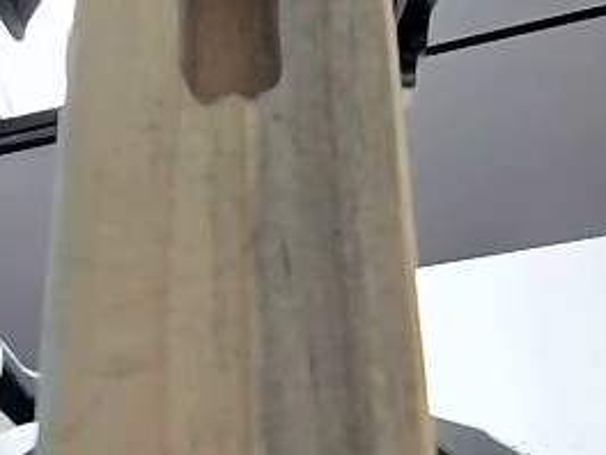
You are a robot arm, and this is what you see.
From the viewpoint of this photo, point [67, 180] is nine centimetres away.
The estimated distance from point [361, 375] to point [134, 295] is three centimetres.
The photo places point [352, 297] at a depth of eight centimetres.
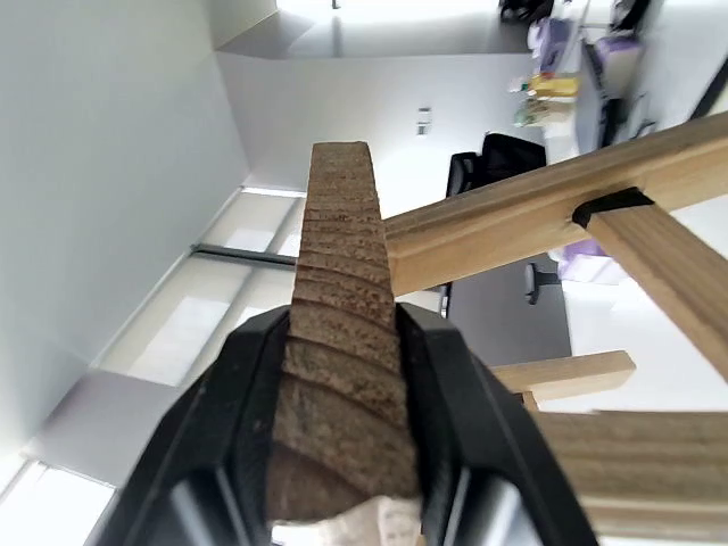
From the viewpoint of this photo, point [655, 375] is forty-seven centimetres away.
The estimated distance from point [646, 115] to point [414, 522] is eighty centimetres.
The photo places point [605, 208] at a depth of fifteen centimetres.
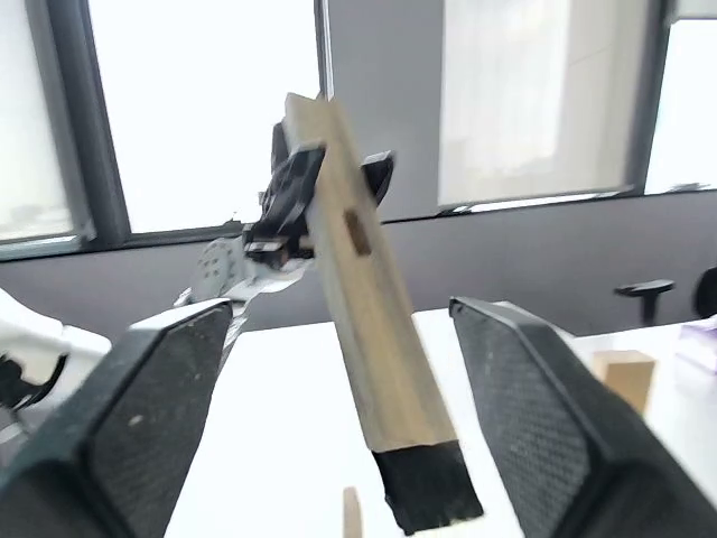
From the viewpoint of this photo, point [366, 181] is twenty-six centimetres away.
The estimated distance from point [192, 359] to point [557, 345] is eight centimetres.
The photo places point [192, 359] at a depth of eight centimetres.
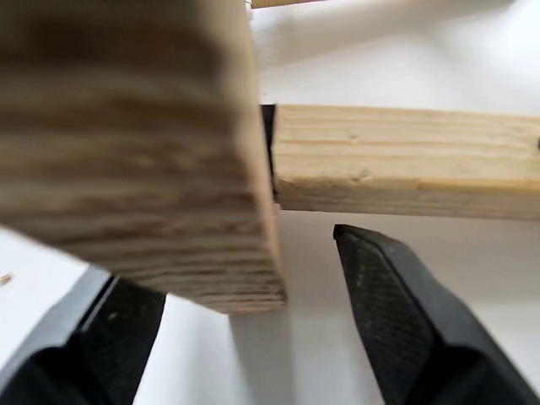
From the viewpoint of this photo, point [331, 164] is eight centimetres away.
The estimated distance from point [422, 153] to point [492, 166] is two centimetres.
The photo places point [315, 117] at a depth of eight centimetres.
